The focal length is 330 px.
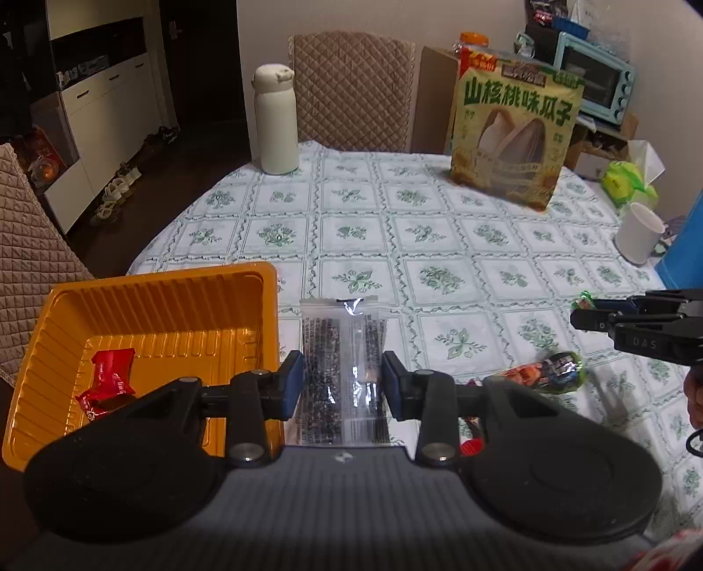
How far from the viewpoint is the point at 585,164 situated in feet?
3.29

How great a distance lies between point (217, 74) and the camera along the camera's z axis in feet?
7.62

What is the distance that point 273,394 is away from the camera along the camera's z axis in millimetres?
98

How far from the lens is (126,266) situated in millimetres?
1433

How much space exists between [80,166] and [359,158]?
6.532ft

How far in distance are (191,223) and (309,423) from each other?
0.40m

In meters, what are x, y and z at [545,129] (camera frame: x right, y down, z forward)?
(0.305, -0.224, 0.390)

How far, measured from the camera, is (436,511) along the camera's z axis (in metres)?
0.04

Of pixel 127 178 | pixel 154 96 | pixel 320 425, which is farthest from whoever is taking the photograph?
pixel 154 96

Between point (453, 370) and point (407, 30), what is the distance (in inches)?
49.35

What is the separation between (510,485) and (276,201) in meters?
0.48

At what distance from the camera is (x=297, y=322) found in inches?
12.93

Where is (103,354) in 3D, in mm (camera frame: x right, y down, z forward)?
(-235, 75, 252)

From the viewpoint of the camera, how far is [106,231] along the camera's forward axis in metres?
1.63

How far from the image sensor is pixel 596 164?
3.265ft

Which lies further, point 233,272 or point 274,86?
point 274,86

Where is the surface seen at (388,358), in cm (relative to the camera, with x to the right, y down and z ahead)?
(1.9, 3.4, 13.5)

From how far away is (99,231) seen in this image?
1631 mm

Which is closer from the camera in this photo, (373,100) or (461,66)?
(461,66)

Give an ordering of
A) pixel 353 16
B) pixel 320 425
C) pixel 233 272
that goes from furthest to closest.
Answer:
pixel 353 16, pixel 233 272, pixel 320 425

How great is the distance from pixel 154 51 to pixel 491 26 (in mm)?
2652

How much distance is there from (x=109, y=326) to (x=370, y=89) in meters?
1.06

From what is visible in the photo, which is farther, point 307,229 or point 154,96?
point 154,96
